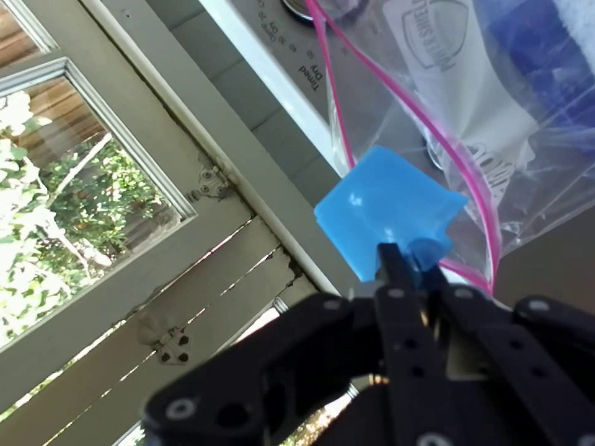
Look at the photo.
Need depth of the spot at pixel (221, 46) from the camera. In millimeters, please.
Roughly 624 mm from the viewpoint.
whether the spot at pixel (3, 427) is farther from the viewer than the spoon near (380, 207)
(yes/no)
Yes
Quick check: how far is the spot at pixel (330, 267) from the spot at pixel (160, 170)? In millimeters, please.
It's about 244 mm.
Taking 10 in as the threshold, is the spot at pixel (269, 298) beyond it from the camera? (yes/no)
Yes
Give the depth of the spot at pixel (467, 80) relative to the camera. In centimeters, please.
I'd say 32.8 cm.
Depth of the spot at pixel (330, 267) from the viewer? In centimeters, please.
The depth is 56.3 cm.
